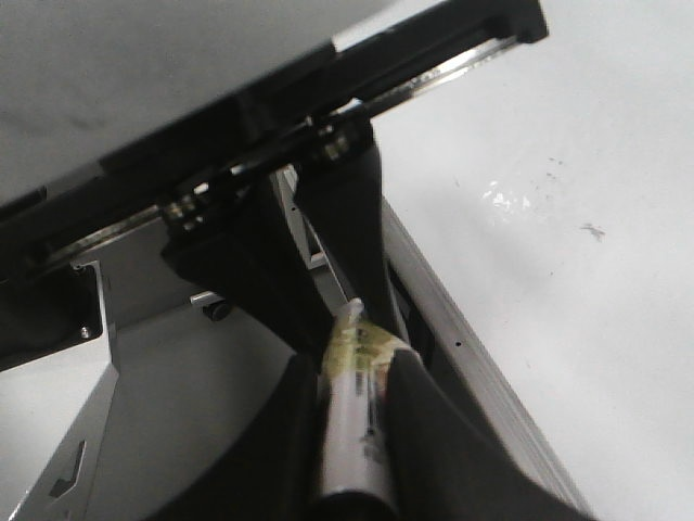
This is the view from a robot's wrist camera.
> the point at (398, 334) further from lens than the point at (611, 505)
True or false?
false
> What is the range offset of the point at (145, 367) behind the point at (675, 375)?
40.3 inches
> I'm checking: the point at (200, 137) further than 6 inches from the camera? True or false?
false
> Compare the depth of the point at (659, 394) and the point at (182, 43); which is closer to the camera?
the point at (182, 43)
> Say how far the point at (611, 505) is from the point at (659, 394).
2.0 inches
